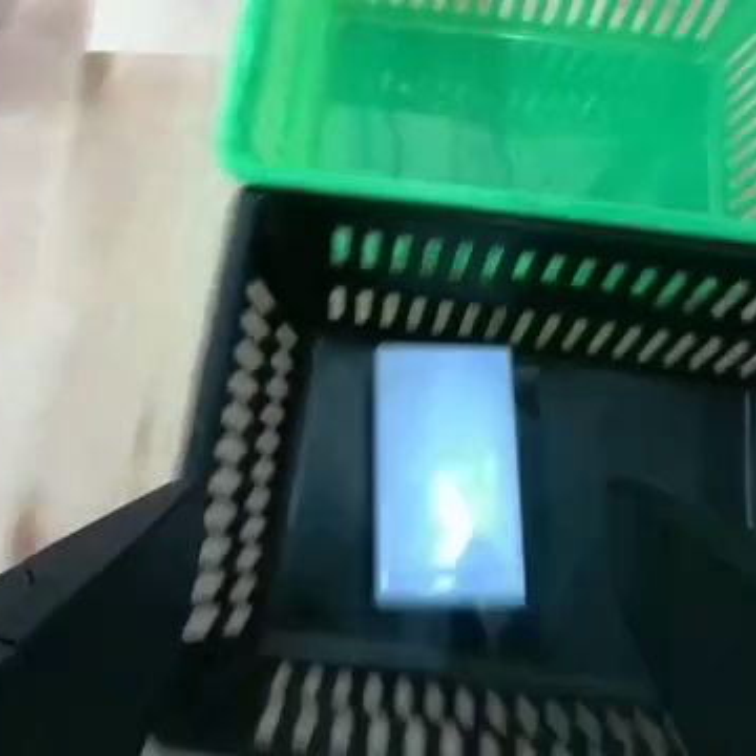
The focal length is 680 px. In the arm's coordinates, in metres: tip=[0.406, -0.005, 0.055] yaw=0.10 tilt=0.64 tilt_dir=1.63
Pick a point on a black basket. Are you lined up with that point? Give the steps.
Black basket: pixel (227, 454)
Spot straight below the gripper: (382, 530)
Gap right in the image ≈ -0.034 m
Gap up in the image ≈ 0.013 m
Image right, in the arm's axes = (cos(yaw), sin(yaw)) = (cos(0.10), sin(0.10)) = (0.995, 0.100)
Image up, in the arm's axes = (-sin(yaw), cos(yaw)) = (-0.100, 0.995)
Move = gap right * image right + gap up * image up = -0.034 * (0.995, 0.100) + 0.013 * (-0.100, 0.995) = (-0.035, 0.010) m
Target = tip + move = (0.406, -0.005) + (-0.035, 0.010) = (0.371, 0.005) m
Distance to move = sqrt((-0.035)^2 + 0.010^2) = 0.036 m
Lined up (within 0.02 m)? 0.036 >= 0.02, so no
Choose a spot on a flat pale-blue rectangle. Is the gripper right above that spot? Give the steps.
Flat pale-blue rectangle: pixel (448, 505)
Spot straight below the gripper: (382, 530)
Gap right in the image ≈ 0.016 m
Gap up in the image ≈ 0.006 m
Image right, in the arm's axes = (cos(yaw), sin(yaw)) = (cos(0.10), sin(0.10)) = (0.995, 0.100)
Image up, in the arm's axes = (-sin(yaw), cos(yaw)) = (-0.100, 0.995)
Move = gap right * image right + gap up * image up = 0.016 * (0.995, 0.100) + 0.006 * (-0.100, 0.995) = (0.015, 0.008) m
Target = tip + move = (0.406, -0.005) + (0.015, 0.008) = (0.421, 0.003) m
Distance to move = sqrt(0.015^2 + 0.008^2) = 0.017 m
Lined up (within 0.02 m)? 0.017 < 0.02, so yes
